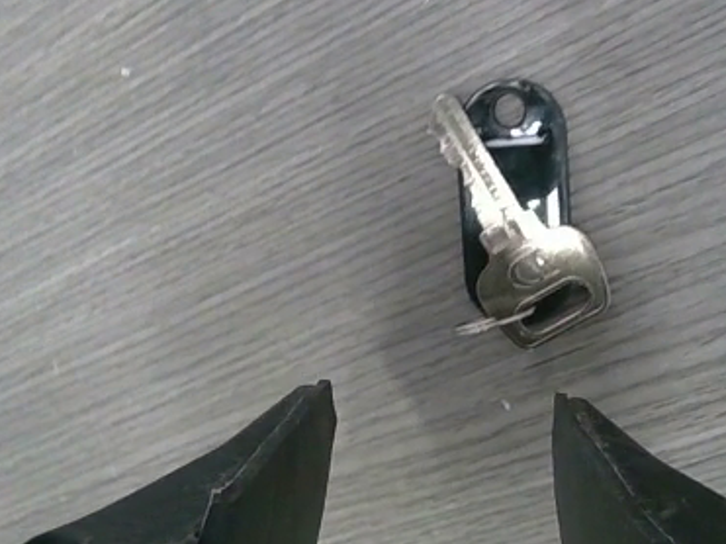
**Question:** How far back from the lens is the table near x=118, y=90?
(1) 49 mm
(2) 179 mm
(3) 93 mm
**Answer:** (2)

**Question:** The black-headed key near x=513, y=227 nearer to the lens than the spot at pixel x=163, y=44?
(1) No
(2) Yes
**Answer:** (2)

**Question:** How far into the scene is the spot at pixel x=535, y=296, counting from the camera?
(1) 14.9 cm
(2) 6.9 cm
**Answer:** (1)

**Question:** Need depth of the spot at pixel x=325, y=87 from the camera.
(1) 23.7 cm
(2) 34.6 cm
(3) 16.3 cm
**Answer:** (3)

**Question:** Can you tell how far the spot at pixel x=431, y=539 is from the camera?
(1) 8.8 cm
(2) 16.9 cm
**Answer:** (2)

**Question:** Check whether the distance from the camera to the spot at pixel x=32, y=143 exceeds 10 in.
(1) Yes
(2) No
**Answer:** (2)

